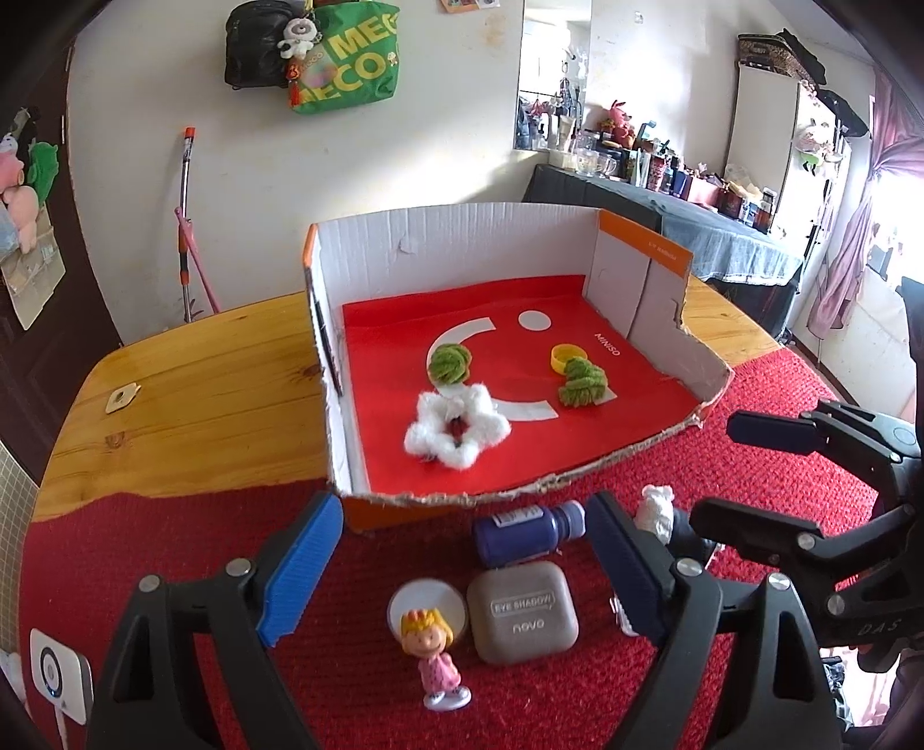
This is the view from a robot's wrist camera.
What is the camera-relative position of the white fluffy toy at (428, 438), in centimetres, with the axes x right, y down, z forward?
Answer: [-2.1, 2.3, 20.9]
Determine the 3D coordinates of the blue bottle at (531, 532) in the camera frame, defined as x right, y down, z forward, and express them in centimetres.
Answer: [3.3, 6.5, 16.2]
